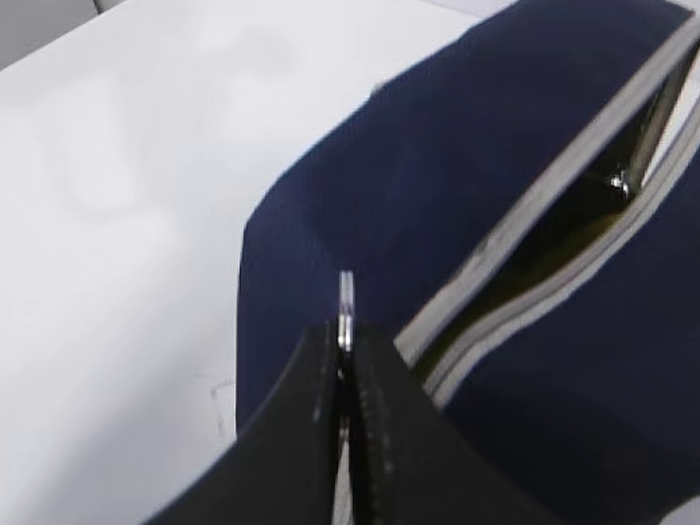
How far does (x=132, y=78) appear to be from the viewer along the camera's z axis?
610 millimetres

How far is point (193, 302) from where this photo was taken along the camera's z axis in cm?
43.5

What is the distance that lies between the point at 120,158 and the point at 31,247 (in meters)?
0.102

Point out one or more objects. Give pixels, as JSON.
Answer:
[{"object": "lunch bag", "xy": [452, 160]}]

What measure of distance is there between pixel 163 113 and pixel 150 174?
0.077 metres

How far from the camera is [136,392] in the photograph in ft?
1.302

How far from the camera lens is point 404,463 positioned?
0.252ft

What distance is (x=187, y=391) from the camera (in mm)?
394

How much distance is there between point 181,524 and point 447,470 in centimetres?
2.9

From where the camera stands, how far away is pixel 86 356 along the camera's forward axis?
0.417 metres

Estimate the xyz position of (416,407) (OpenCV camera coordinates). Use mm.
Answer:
(9, 19, 89)

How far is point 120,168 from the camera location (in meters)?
0.528

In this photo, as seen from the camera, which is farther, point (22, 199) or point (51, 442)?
point (22, 199)

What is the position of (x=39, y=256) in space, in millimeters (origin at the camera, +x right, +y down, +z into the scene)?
(-222, -5, 475)

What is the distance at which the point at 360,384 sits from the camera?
96 millimetres

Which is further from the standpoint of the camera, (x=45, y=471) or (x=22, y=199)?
(x=22, y=199)
